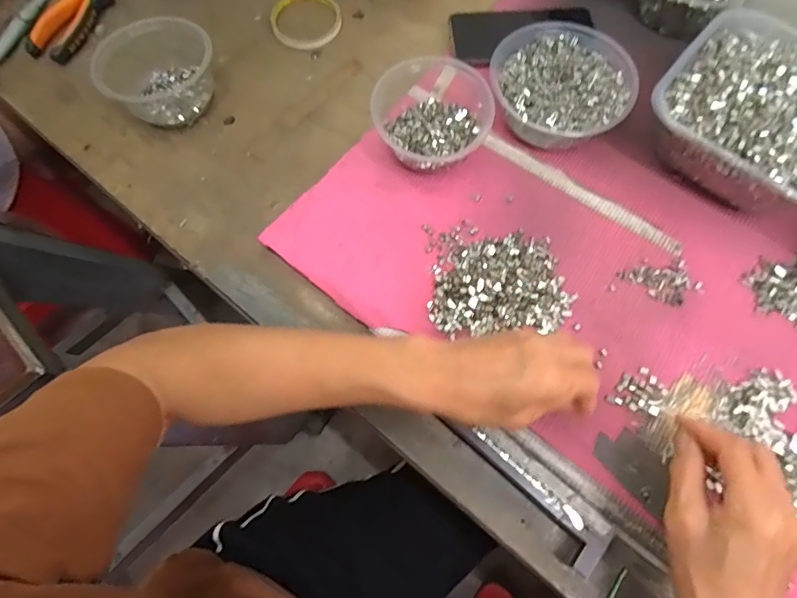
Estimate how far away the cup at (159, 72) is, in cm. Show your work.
Edge pixels: (89, 72), (212, 72)
Physical span ≈ 13.0 cm
Span in pixels = 212 - 89 = 123 px
Focal length ≈ 500 px
Depth = focal length · physical span / span in pixels = 500 · 13.0 / 123 = 52.8 cm
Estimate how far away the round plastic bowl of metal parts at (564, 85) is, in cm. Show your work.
Edge pixels: (490, 85), (638, 85)
Physical span ≈ 14.8 cm
Span in pixels = 638 - 490 = 148 px
Depth = focal length · physical span / span in pixels = 500 · 14.8 / 148 = 50.0 cm
